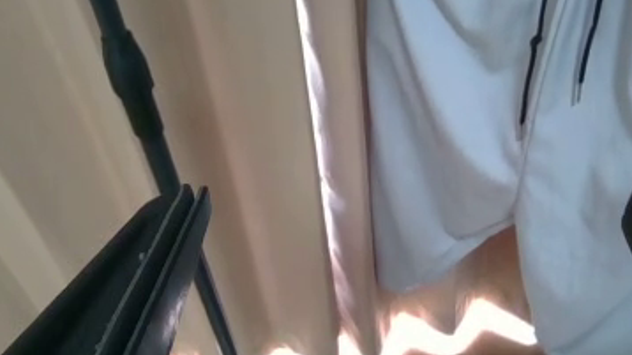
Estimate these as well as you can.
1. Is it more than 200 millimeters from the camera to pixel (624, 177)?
yep
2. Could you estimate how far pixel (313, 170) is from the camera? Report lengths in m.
0.750
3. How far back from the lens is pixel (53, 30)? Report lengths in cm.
61.8
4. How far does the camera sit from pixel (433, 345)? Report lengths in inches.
42.6
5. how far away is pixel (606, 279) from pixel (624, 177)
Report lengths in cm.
12.0
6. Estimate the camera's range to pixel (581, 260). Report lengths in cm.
54.4
